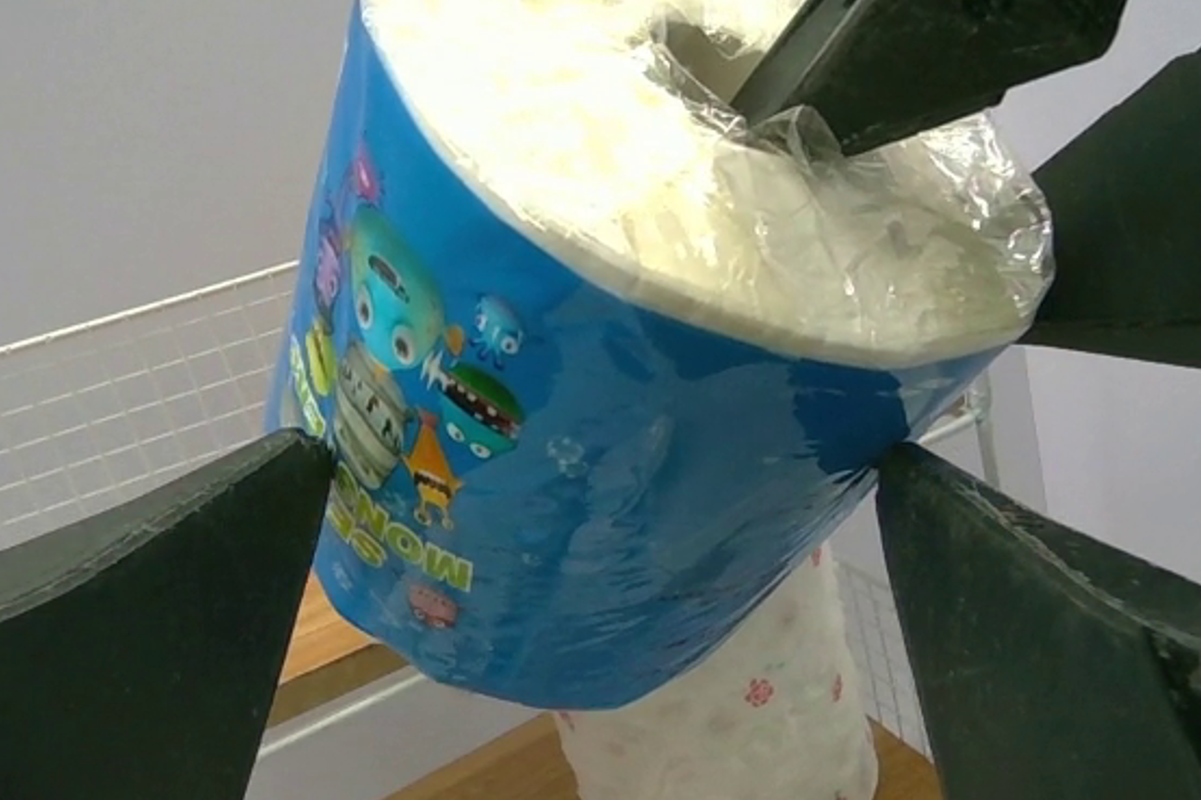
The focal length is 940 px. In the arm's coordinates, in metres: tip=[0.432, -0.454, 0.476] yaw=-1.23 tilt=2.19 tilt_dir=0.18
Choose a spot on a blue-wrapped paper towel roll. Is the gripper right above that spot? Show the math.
Blue-wrapped paper towel roll: at (644, 311)
Where the gripper would land: (647, 654)
Offset right in the picture ~ 0.014 m
Offset up in the picture ~ -0.043 m (as if seen from straight overhead; perspective puts the point's pixel above the landing spot)
Picture right, in the arm's axes = (cos(yaw), sin(yaw)) = (cos(-1.23), sin(-1.23)) = (0.334, -0.942)
Picture up, in the arm's axes = (-sin(yaw), cos(yaw)) = (0.942, 0.334)
Move = offset right * picture right + offset up * picture up = 0.014 * (0.334, -0.942) + (-0.043) * (0.942, 0.334) = (-0.036, -0.028) m
Target = tip + move = (0.432, -0.454) + (-0.036, -0.028) = (0.396, -0.482) m
Length of the move = sqrt((-0.036)**2 + (-0.028)**2) = 0.046 m
Lined up (within 0.02 m)? 0.046 >= 0.02, so no
